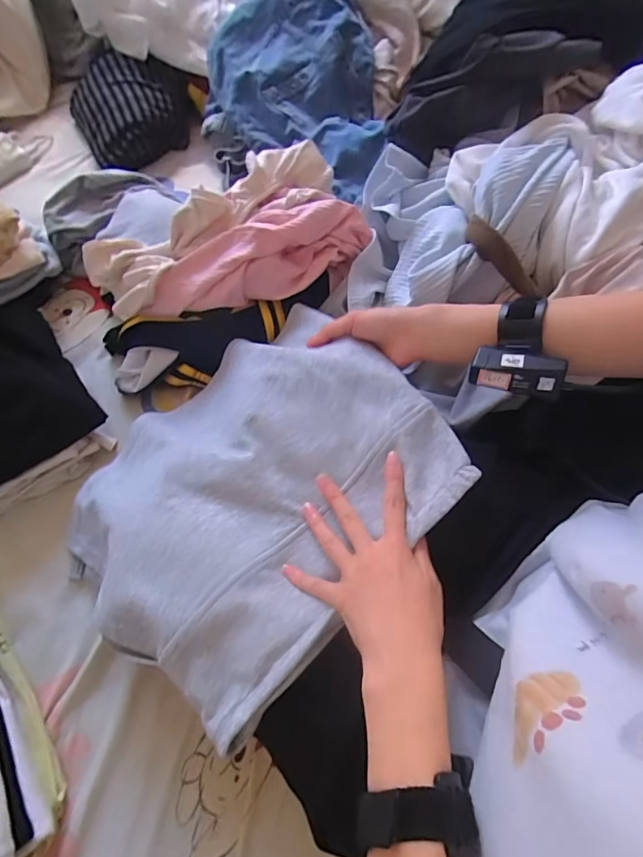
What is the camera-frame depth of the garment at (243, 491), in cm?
43.2
